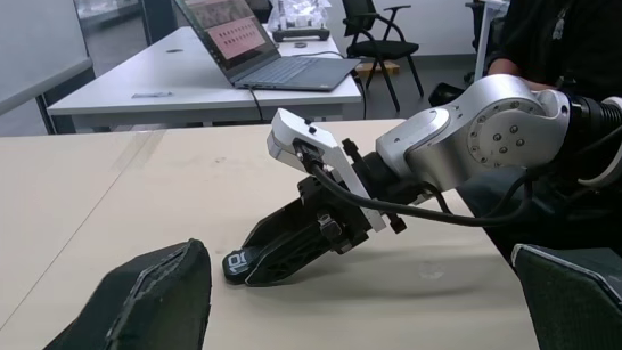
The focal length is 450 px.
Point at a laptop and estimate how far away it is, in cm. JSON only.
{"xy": [248, 39], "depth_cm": 115.1}
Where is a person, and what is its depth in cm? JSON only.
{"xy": [589, 22], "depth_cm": 88.9}
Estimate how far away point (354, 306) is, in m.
0.325
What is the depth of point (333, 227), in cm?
31.3
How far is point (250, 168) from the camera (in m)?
0.557
